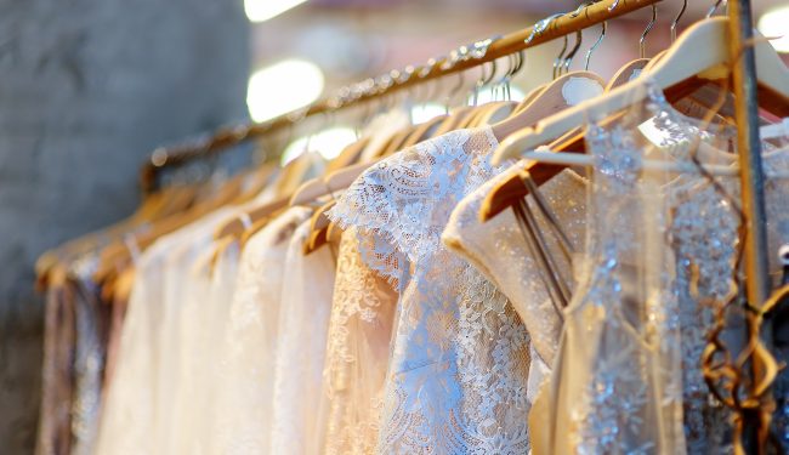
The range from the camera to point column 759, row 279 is 1.8 m.
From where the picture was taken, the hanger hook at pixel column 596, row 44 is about 2.1 m away.
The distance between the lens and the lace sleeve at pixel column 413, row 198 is 2.0 m.
